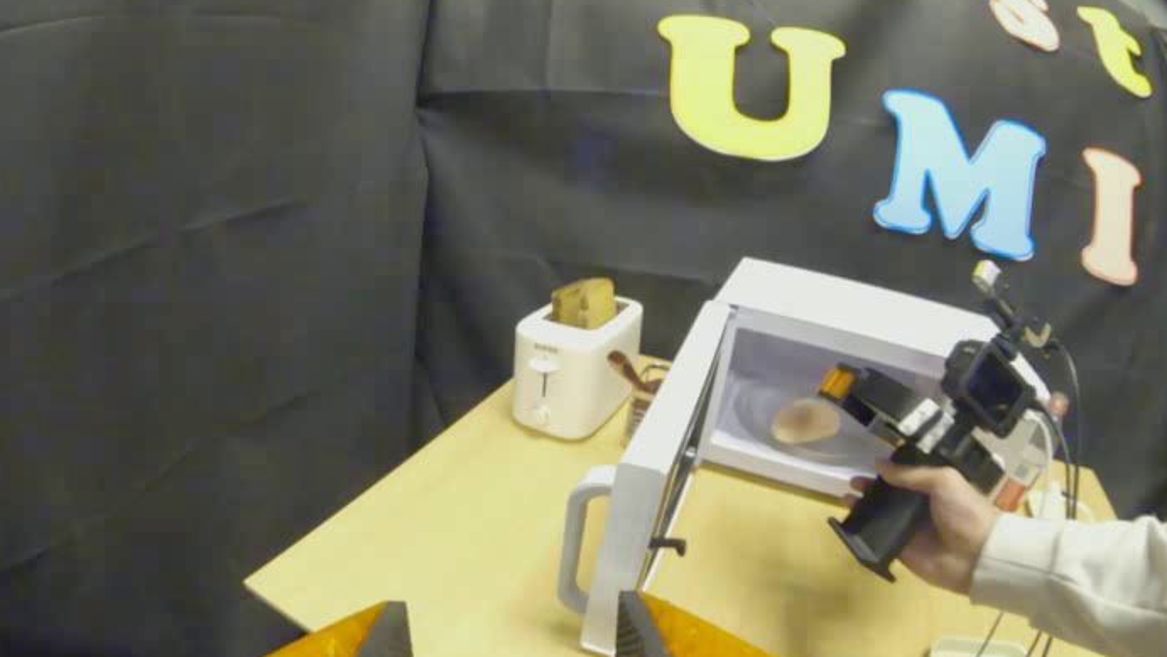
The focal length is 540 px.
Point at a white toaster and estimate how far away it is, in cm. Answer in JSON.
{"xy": [575, 367], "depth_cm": 74.7}
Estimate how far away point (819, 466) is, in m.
0.668
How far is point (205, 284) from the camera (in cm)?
73.7
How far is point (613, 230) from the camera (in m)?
1.038
